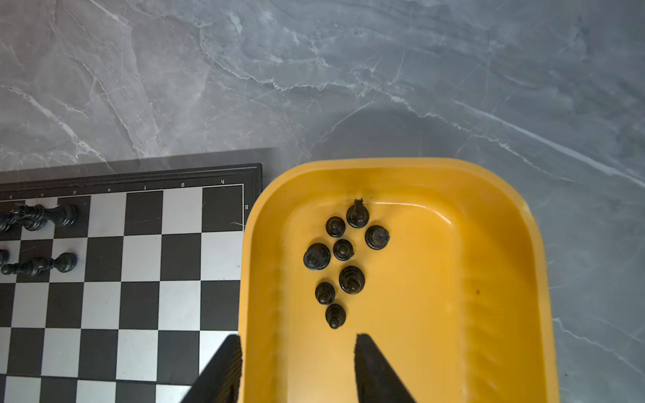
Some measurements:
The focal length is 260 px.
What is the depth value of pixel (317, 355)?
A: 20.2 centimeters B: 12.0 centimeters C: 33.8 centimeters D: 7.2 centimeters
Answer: A
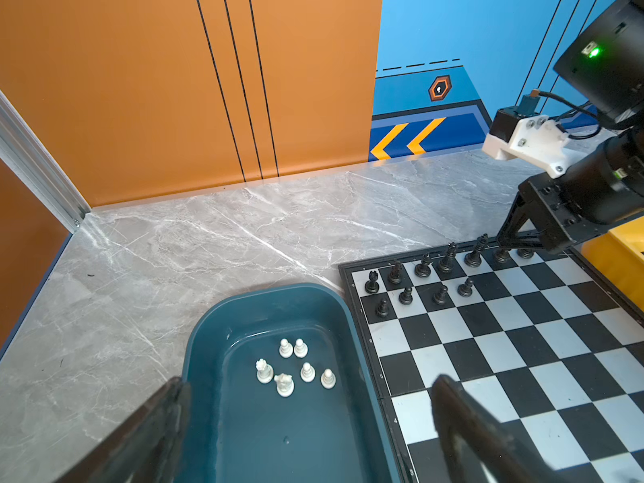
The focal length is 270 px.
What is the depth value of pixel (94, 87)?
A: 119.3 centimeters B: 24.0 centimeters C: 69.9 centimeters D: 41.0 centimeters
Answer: D
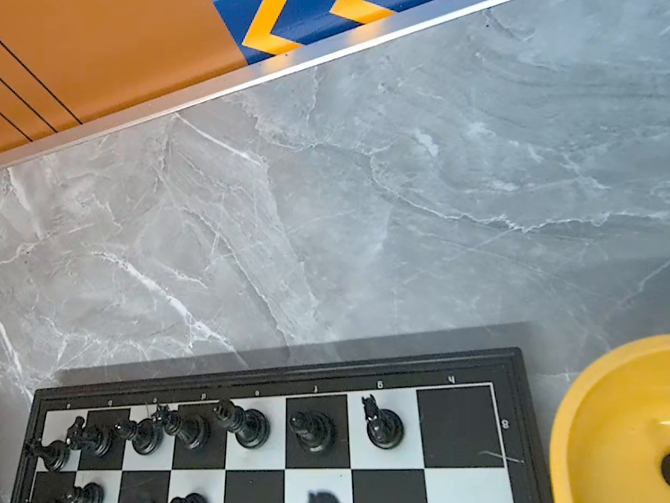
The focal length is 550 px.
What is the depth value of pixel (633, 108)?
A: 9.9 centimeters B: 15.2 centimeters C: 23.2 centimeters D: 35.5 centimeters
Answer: D
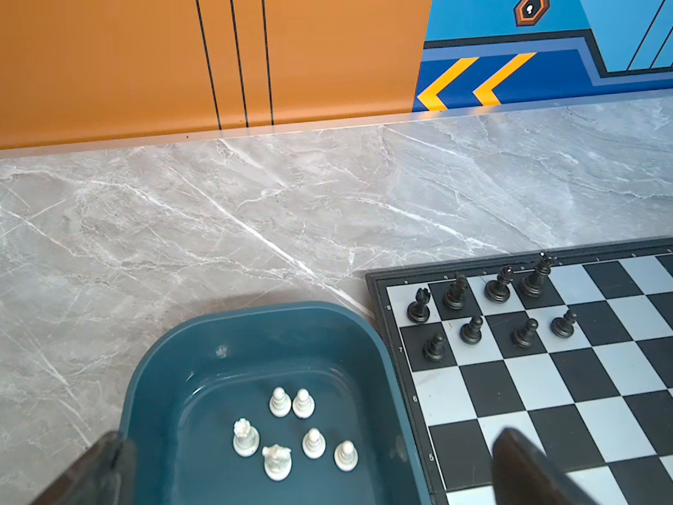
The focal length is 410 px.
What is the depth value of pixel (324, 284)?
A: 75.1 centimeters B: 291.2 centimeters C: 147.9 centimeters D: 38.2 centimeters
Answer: D
